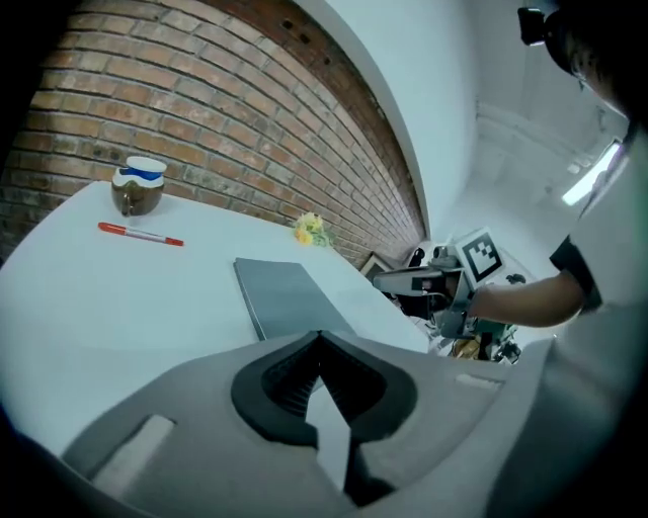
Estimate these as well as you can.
[request] what depth is the notebook at [289, 299] at
Report lengths in inches. Tell me briefly.
[reply] Close to 9.2 in.
[request] camera to point [355, 273] distance pls
Report lengths in inches. Tell me briefly.
[reply] 21.4 in, roughly.
[request] please estimate depth for point [318, 211]
Report lengths in inches. Tell me briefly.
[reply] About 29.9 in from the camera.
